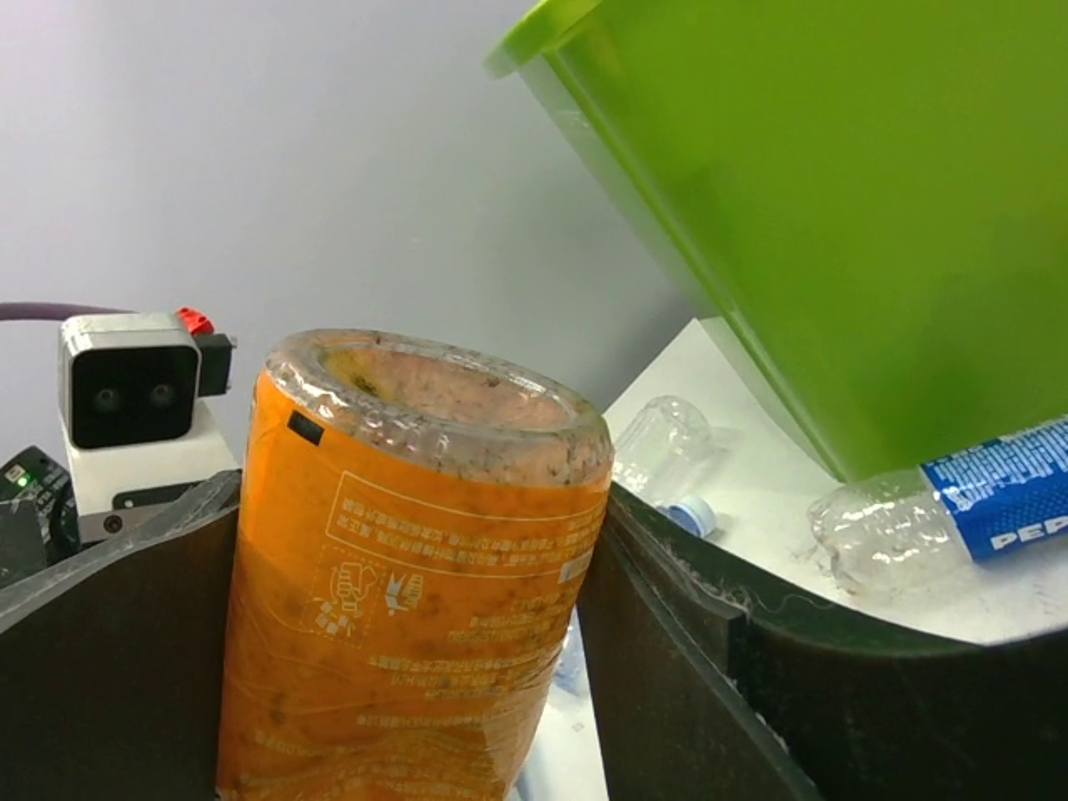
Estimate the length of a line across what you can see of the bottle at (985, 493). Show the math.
True span ~ 5.5 cm
Endpoints: (971, 449), (1005, 552)
Apparent span = sqrt((1005 - 971)**2 + (552 - 449)**2) = 108 px
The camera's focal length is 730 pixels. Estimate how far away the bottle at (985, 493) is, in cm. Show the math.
Depth = focal length * true span / apparent span = 730 * 5.5 / 108 = 37.2 cm
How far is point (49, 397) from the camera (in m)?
0.649
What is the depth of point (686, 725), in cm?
8.6
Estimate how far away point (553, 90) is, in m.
0.436
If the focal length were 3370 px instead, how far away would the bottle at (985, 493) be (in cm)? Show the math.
Depth = focal length * true span / apparent span = 3370 * 5.5 / 108 = 171.6 cm
